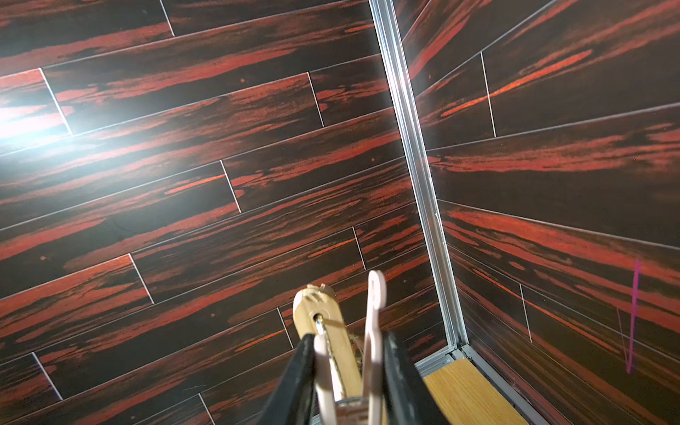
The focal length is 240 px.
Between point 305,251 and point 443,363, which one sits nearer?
point 305,251

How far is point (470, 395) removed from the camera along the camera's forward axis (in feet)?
1.71

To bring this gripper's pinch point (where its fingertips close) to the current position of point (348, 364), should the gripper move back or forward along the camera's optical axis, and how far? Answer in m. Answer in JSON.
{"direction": "forward", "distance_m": 0.056}

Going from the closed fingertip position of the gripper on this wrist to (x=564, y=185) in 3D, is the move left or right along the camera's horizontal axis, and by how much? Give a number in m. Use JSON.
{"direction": "right", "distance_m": 0.261}

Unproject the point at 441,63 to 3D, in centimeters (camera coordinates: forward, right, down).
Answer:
(42.0, 17.1, -24.2)

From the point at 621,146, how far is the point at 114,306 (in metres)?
0.83

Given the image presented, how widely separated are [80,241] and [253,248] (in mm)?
329

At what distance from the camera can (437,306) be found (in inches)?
26.72

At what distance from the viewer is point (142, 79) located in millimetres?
466

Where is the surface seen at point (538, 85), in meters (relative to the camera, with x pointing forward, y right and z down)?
(0.275, 0.225, -0.135)

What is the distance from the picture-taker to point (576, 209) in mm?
278

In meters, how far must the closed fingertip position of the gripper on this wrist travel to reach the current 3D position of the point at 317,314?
0.06

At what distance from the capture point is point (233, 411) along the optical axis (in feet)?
1.94

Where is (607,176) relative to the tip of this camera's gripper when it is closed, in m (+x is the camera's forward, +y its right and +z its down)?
(0.144, 0.264, -0.083)

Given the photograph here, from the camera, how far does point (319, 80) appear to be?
53.5 cm

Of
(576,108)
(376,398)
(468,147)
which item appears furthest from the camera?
(468,147)

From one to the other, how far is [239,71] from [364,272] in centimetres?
51.8

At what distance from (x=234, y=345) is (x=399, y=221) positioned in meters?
0.49

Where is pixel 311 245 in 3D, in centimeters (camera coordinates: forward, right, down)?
(57.8, -7.9, 7.8)

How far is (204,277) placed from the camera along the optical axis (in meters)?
0.54

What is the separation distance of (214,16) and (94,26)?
0.688ft

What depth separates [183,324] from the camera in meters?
0.54

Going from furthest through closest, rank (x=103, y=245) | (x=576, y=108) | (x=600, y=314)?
(x=103, y=245)
(x=600, y=314)
(x=576, y=108)

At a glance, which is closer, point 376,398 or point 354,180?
point 376,398

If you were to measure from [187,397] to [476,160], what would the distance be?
790 mm

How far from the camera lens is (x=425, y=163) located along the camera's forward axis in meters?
0.57
